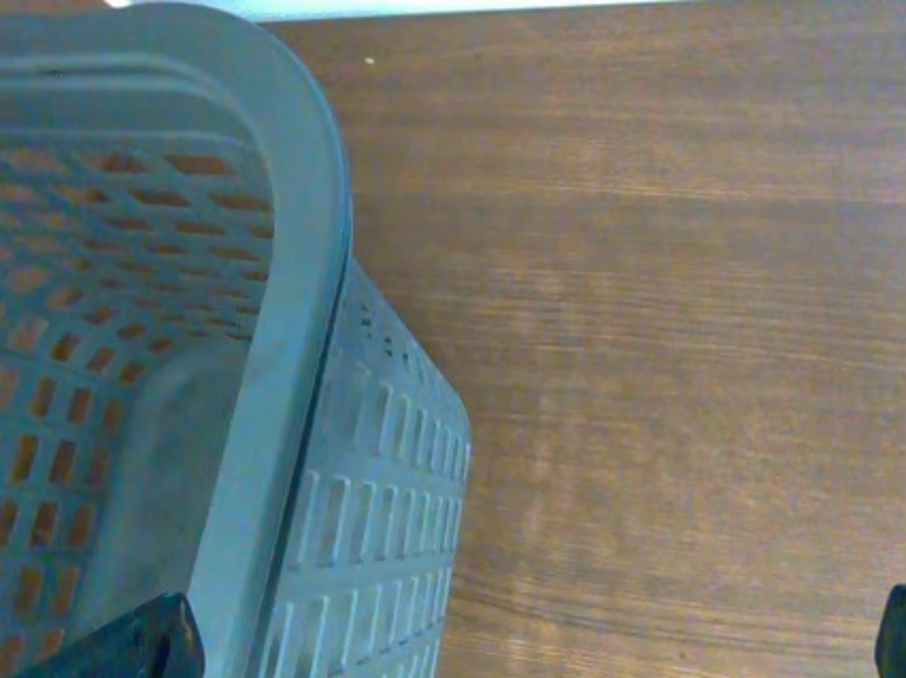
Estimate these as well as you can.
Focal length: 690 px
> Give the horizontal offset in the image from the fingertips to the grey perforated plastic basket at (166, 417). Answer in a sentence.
The sideways correction needed to align the end effector with the grey perforated plastic basket at (166, 417) is 9.8 inches to the left.
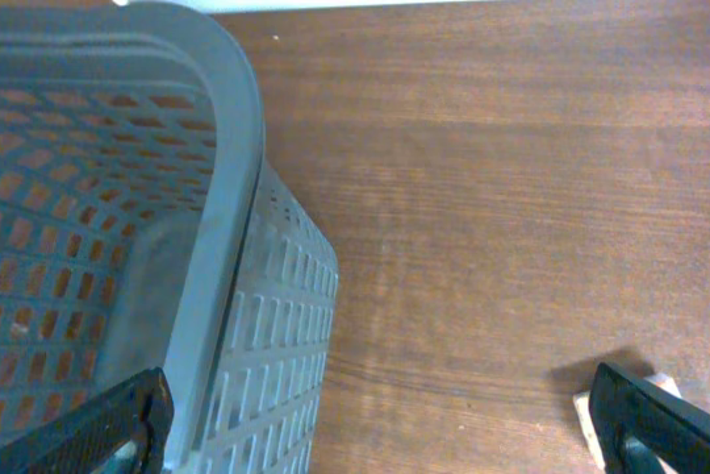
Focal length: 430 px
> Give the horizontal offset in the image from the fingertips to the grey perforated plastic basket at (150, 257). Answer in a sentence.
The sideways correction needed to align the end effector with the grey perforated plastic basket at (150, 257) is 9.8 inches to the left.
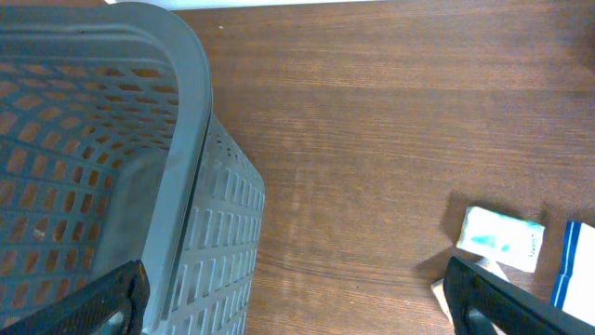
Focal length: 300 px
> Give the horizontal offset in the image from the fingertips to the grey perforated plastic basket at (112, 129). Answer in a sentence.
The sideways correction needed to align the end effector with the grey perforated plastic basket at (112, 129) is 9.2 inches to the left.
